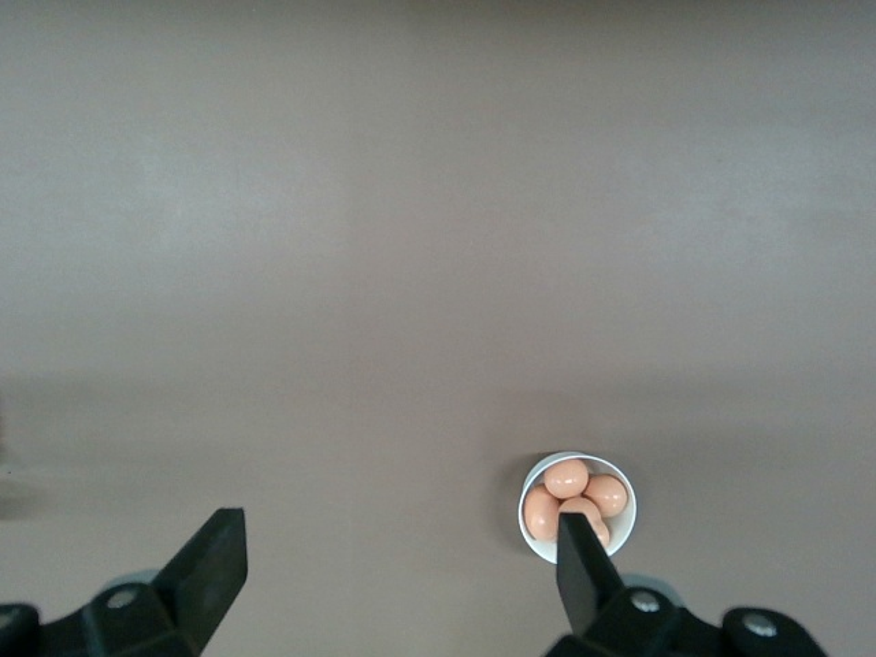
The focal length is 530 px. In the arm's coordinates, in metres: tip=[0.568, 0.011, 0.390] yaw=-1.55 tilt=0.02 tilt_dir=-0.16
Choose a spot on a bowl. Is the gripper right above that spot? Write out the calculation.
Bowl: pixel (526, 519)
Spot straight below the gripper: (425, 353)
Offset right in the image ≈ 0.099 m
Offset up in the image ≈ -0.164 m
Image right, in the arm's axes = (cos(yaw), sin(yaw)) = (cos(-1.55), sin(-1.55)) = (0.021, -1.000)
Image up, in the arm's axes = (-sin(yaw), cos(yaw)) = (1.000, 0.021)
Move = offset right × image right + offset up × image up = 0.099 × (0.021, -1.000) + (-0.164) × (1.000, 0.021) = (-0.162, -0.102) m
Goal = tip + move = (0.568, 0.011) + (-0.162, -0.102) = (0.406, -0.091) m
Distance to move = √((-0.162)² + (-0.102)²) = 0.191 m
Lined up (within 0.02 m)? 0.191 ≥ 0.02, so no
